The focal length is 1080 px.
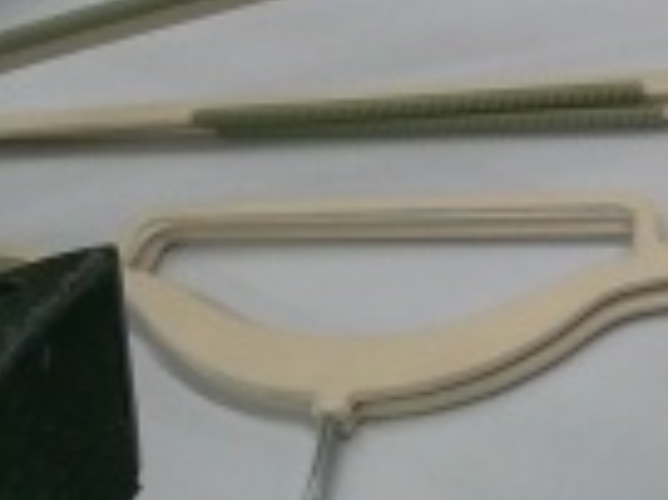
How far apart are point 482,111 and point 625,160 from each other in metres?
0.051

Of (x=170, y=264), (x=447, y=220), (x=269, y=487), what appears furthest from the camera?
(x=170, y=264)

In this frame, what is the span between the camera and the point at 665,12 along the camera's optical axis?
0.371 m

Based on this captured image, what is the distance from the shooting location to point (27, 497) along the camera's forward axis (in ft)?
0.257

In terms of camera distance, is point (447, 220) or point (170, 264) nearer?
point (447, 220)

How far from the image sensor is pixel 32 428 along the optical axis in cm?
7.9

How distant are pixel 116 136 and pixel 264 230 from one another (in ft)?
0.284

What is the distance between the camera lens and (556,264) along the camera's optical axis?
289 mm

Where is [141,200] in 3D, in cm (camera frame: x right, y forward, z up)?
(-6.0, 35.6, 1.6)

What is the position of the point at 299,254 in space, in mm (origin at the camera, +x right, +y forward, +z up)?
(-9, 318, -1)

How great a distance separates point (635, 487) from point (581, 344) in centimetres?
4.5

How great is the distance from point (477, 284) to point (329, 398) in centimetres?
5.3

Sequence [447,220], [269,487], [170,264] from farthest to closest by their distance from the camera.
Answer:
[170,264] > [447,220] > [269,487]

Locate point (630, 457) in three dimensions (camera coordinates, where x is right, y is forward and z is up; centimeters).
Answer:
(6.7, 23.6, -4.7)

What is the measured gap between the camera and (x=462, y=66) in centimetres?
37.5

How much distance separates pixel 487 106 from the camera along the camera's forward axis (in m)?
0.339

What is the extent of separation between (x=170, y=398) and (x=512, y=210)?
0.106 meters

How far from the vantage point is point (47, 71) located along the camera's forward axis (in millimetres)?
438

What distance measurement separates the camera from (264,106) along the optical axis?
14.34 inches

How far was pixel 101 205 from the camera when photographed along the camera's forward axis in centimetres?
35.9

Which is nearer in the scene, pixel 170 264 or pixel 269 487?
pixel 269 487

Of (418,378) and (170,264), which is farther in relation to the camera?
(170,264)

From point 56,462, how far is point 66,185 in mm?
299
